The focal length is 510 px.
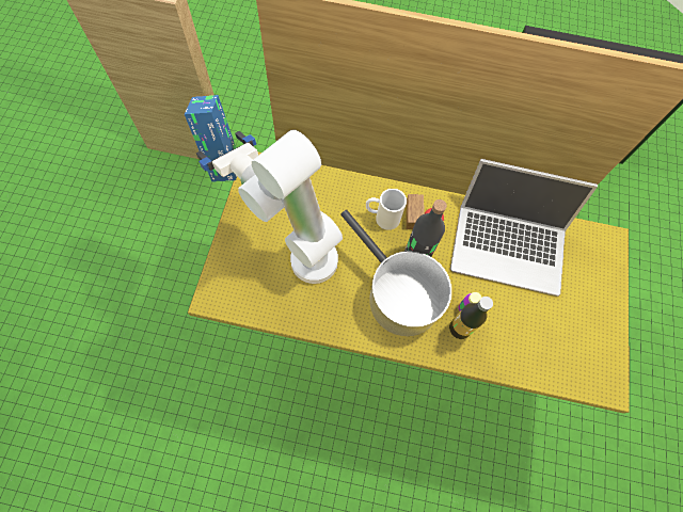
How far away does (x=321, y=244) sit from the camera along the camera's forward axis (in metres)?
1.23

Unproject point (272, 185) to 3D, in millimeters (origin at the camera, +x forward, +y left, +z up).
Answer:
(1034, 141, 145)

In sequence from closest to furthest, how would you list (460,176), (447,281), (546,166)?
1. (447,281)
2. (546,166)
3. (460,176)

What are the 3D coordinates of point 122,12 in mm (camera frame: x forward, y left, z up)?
(1701, 737, 820)

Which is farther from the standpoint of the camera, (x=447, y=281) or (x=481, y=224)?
(x=481, y=224)

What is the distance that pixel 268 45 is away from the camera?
1.53 meters

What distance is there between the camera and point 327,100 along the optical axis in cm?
170.3

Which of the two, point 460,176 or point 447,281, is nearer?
point 447,281

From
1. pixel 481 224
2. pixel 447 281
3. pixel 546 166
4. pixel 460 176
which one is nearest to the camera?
pixel 447 281

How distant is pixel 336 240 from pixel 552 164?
3.066ft

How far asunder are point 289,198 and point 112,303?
1459 millimetres

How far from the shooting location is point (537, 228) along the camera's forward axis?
57.75 inches

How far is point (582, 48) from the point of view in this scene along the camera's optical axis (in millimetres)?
1308

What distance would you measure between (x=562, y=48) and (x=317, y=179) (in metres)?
0.75

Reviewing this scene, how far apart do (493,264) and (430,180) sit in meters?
0.67

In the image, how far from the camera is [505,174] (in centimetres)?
135.1

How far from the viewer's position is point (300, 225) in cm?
116.6

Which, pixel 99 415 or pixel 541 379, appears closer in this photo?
pixel 541 379

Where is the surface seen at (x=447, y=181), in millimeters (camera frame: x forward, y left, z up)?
(1987, -417, 291)

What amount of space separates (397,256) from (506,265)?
33.2 cm

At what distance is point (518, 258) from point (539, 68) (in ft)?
1.72

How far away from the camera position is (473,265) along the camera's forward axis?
55.77 inches

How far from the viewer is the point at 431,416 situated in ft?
6.79
